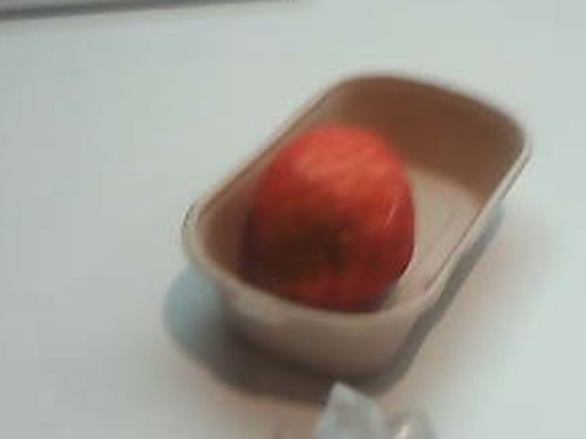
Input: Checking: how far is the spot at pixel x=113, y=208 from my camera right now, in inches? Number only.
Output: 18.5
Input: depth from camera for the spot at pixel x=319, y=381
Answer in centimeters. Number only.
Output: 38.4
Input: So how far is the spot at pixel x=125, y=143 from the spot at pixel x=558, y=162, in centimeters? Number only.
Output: 24.4
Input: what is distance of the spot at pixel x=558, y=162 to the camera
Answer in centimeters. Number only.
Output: 51.2
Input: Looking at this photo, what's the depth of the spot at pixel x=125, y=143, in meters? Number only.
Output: 0.516
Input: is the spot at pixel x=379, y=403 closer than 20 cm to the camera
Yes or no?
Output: no
